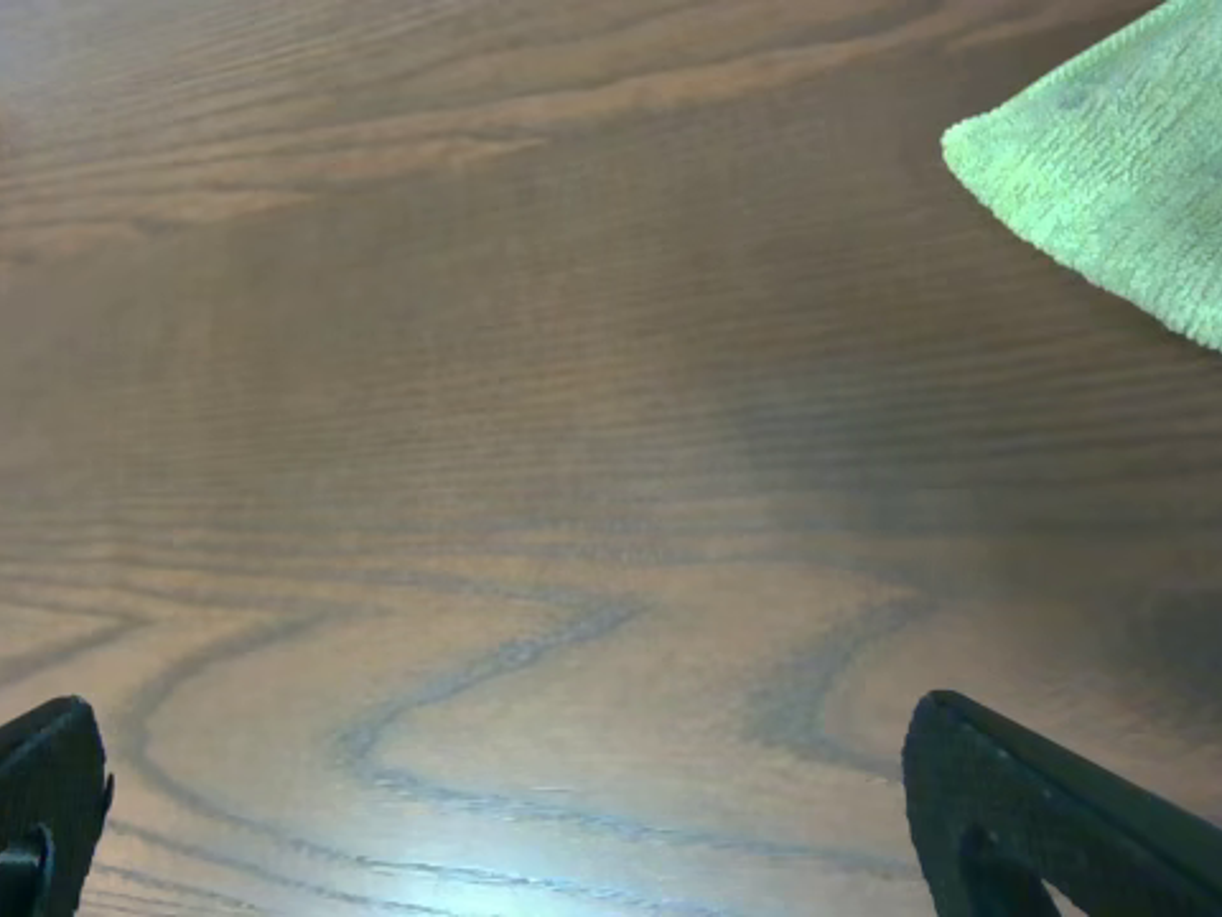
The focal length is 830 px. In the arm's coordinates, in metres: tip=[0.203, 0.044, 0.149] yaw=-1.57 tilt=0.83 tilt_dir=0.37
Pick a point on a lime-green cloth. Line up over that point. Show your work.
Lime-green cloth: pixel (1136, 164)
Where the gripper would land: (702, 745)
Offset right in the image ≈ 0.130 m
Offset up in the image ≈ 0.148 m
Image right, in the arm's axes = (cos(yaw), sin(yaw)) = (cos(-1.57), sin(-1.57)) = (0.001, -1.000)
Image up, in the arm's axes = (-sin(yaw), cos(yaw)) = (1.000, 0.001)
Move = offset right × image right + offset up × image up = 0.130 × (0.001, -1.000) + 0.148 × (1.000, 0.001) = (0.148, -0.130) m
New position = tip + move = (0.203, 0.044) + (0.148, -0.130) = (0.351, -0.086) m
Length of the move = √(0.148² + (-0.130)²) = 0.197 m
Already lined up (within 0.02 m)? 0.197 ≥ 0.02, so no
